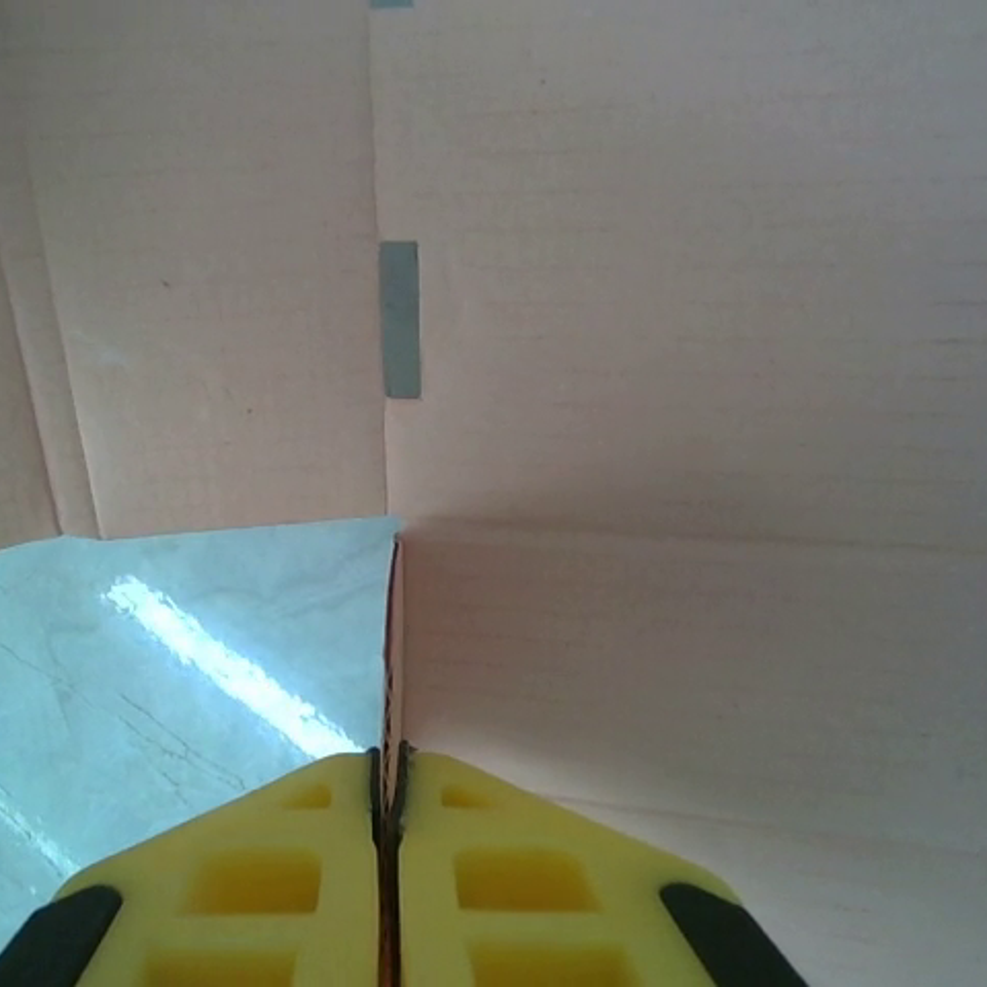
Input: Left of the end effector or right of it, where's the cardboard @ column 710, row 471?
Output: The answer is right.
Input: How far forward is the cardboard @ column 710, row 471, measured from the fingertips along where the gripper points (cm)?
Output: 2.2 cm more.
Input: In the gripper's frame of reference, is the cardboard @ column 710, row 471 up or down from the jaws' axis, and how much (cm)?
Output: It's 3.2 cm up.
